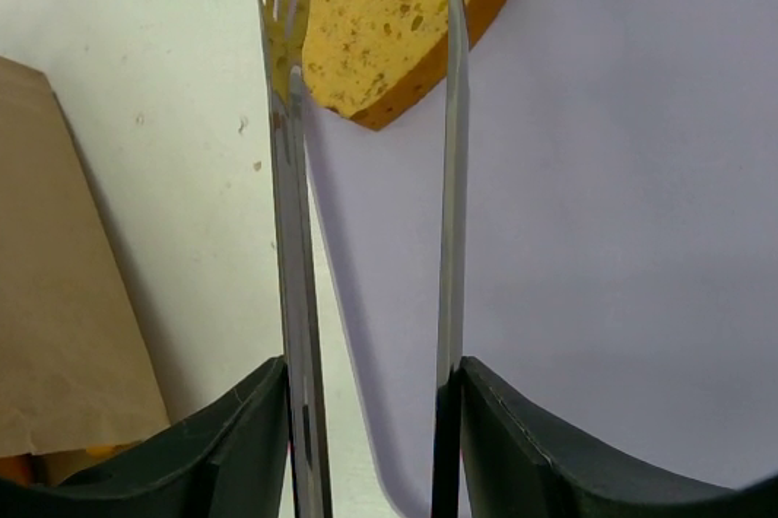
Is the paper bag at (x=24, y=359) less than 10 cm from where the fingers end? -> No.
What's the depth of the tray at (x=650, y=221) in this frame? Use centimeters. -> Looks like 23.6 cm.
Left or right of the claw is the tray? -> Right, no doubt.
